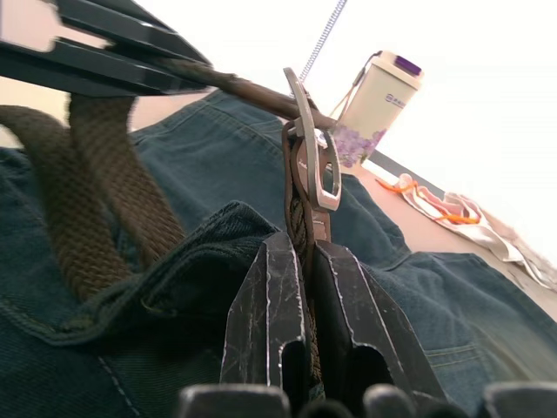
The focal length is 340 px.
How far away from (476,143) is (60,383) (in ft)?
2.795

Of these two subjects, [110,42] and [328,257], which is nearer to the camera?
[328,257]

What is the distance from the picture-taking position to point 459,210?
606 mm

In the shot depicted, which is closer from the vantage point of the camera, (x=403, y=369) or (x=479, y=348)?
(x=403, y=369)

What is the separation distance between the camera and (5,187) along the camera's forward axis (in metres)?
0.160

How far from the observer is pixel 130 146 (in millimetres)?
134

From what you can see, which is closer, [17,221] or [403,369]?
[403,369]

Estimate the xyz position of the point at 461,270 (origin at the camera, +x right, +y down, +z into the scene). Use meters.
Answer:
(0.217, 0.073, 0.399)

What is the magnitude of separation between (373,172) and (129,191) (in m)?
0.559

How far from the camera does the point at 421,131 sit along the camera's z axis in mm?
776

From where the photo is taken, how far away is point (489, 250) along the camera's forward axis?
0.581m

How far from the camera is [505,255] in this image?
56.2cm

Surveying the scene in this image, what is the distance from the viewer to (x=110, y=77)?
0.408 ft

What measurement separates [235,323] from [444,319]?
9.73 inches

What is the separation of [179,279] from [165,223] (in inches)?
1.44

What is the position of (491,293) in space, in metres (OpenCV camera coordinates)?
(0.247, 0.099, 0.390)

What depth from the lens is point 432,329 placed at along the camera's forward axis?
9.60 inches

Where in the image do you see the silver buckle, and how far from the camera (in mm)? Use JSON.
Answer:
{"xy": [314, 165], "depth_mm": 102}
